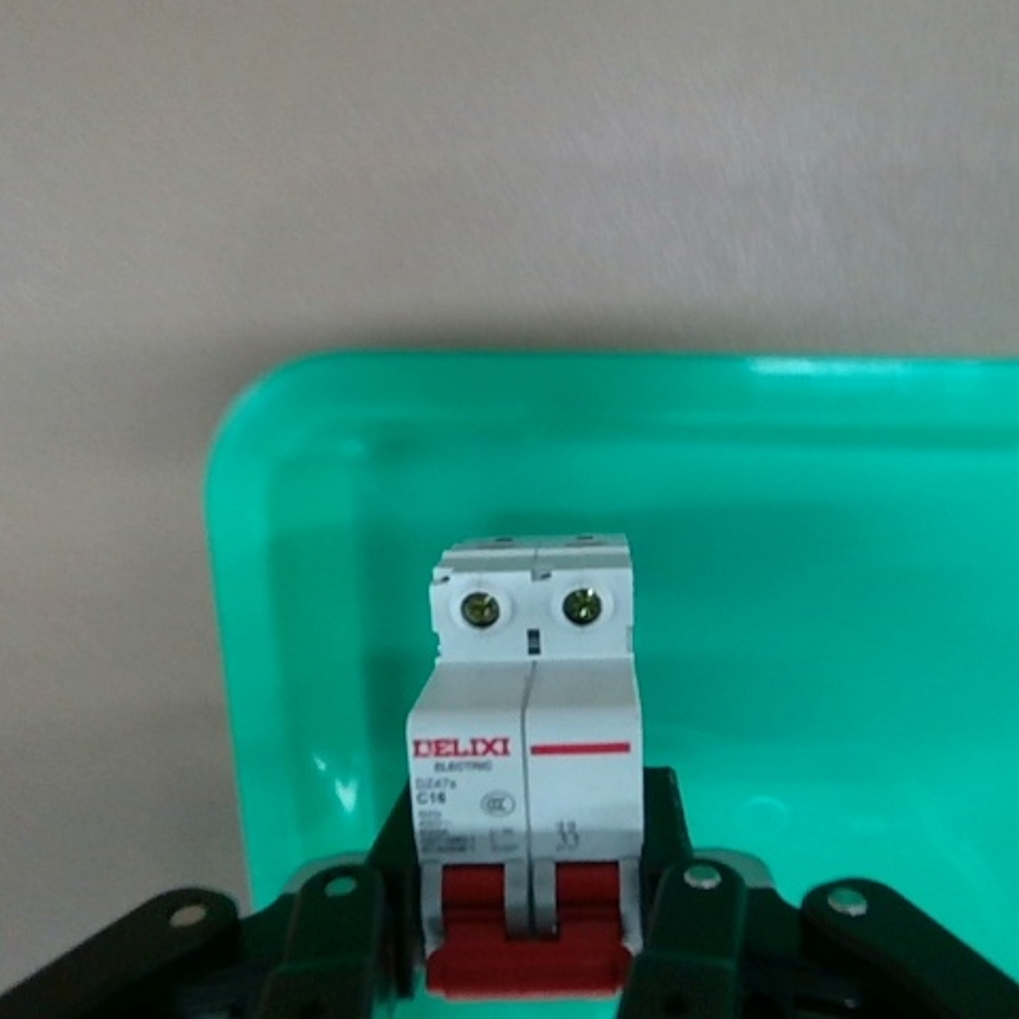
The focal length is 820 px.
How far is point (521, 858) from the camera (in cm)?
12.5
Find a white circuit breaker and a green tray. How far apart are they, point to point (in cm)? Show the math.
White circuit breaker: pixel (531, 703), depth ≈ 12.6 cm
Green tray: pixel (930, 597), depth ≈ 20.9 cm
Offset across the image ≈ 9.6 cm
Depth offset = 20.9 - 12.6 = 8.3 cm
Total distance = √(offset across the image² + depth offset²) = √(9.6² + 8.3²) = 12.7 cm
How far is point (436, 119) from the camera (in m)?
0.19
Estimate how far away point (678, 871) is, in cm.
11.8
